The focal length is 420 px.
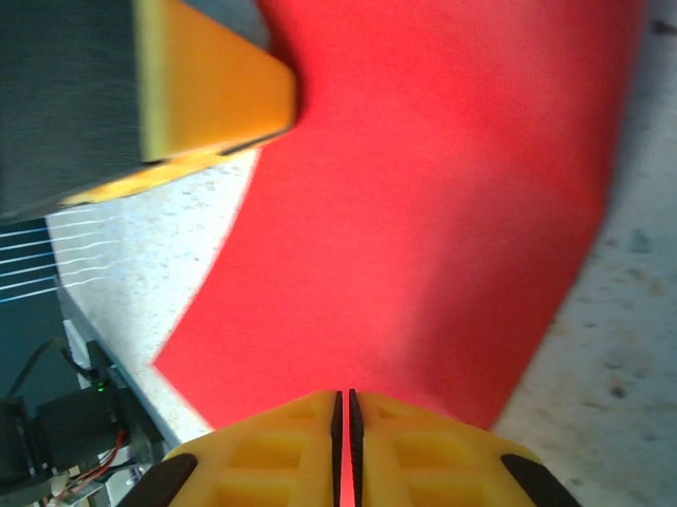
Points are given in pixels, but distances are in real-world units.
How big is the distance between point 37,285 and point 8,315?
54 mm

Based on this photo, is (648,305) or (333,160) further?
(333,160)

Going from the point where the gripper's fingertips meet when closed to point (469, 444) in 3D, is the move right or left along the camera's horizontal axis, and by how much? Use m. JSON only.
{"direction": "right", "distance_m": 0.019}

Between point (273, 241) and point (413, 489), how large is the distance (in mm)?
95

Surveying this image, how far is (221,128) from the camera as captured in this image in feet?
0.309

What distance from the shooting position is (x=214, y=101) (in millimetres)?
92

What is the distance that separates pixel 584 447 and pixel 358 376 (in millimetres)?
60

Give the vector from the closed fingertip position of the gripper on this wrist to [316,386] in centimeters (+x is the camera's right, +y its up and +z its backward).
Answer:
(-0.9, -0.8, -4.5)

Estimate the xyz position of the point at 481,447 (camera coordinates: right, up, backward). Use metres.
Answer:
(0.022, -0.030, -0.064)

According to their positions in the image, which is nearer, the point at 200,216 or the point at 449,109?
the point at 449,109

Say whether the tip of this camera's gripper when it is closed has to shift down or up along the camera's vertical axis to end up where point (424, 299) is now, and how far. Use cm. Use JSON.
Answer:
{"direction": "up", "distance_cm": 2.5}

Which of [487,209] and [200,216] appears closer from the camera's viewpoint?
[487,209]

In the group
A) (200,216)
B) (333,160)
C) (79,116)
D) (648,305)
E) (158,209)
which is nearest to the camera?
(648,305)

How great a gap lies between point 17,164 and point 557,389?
0.116 meters

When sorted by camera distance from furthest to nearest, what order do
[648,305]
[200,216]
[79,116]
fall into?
[200,216]
[79,116]
[648,305]

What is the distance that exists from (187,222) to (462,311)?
0.141 m

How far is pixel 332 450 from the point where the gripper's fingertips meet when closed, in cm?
2.6

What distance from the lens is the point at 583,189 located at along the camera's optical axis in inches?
2.55

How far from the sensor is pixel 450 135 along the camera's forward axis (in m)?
0.080

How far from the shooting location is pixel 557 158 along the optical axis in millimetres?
67

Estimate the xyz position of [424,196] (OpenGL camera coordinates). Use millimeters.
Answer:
(18, 13, -88)

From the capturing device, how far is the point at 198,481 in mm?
56

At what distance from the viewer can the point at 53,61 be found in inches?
3.21

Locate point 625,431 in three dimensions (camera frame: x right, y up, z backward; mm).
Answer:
(48, -29, -69)

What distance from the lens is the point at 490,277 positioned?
0.081 m

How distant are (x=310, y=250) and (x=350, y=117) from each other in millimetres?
41

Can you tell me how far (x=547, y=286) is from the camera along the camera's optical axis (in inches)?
2.86
